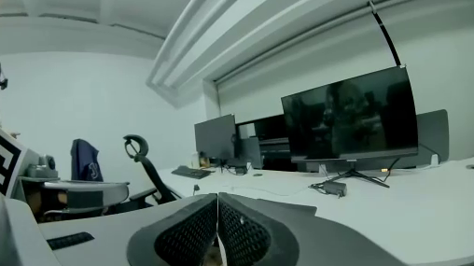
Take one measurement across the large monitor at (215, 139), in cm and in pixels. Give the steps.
Real span ≈ 34.5 cm
Edges: (214, 120), (218, 159)
Span in pixels = √((218 - 214)² + (159 - 120)²) = 39 px
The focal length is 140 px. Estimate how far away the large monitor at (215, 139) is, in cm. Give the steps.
Distance from the camera = focal length · real span / span in pixels = 140 · 34.5 / 39 = 123.8 cm
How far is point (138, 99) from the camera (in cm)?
182.8
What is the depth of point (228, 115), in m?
1.088
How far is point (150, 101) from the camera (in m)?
1.931
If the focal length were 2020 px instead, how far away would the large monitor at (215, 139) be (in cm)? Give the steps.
Distance from the camera = focal length · real span / span in pixels = 2020 · 34.5 / 39 = 1786.9 cm
